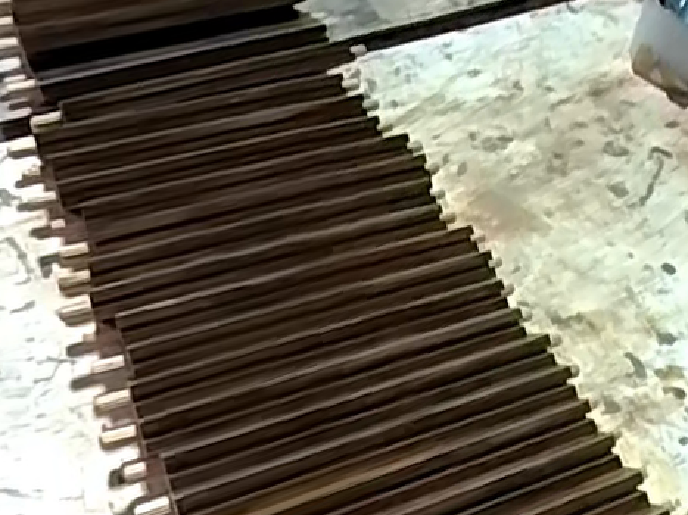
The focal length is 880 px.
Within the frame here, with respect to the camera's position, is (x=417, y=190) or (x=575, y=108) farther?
(x=575, y=108)

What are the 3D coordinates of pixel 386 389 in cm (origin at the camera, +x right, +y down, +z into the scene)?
(1.9, 5.8, 38.8)

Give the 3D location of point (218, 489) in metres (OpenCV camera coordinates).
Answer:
(-0.050, 0.093, 0.356)

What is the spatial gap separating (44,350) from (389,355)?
0.185 meters

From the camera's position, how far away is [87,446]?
43.1cm

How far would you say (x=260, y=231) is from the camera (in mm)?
445

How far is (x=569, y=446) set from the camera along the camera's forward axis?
37.5 cm

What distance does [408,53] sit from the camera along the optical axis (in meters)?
0.634

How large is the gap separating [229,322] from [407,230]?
0.349ft

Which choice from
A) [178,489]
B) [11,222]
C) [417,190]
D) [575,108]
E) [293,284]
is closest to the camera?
[178,489]

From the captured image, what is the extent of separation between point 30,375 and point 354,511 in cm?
19.5

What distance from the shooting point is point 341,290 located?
426mm

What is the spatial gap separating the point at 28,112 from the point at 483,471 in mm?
353

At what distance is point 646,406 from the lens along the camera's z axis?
0.456 m

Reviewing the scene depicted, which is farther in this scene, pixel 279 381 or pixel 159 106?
pixel 159 106

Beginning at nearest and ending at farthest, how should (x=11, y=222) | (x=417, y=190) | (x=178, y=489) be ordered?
1. (x=178, y=489)
2. (x=417, y=190)
3. (x=11, y=222)

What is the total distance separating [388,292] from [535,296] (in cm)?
11.7

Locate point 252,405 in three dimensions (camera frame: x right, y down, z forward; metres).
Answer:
(-0.039, 0.063, 0.380)

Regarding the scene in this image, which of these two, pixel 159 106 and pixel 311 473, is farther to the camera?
pixel 159 106

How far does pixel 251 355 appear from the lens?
39.9cm

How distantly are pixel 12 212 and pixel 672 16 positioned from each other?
0.454 meters

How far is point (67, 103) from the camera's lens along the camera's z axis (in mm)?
510

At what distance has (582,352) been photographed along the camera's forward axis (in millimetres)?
478
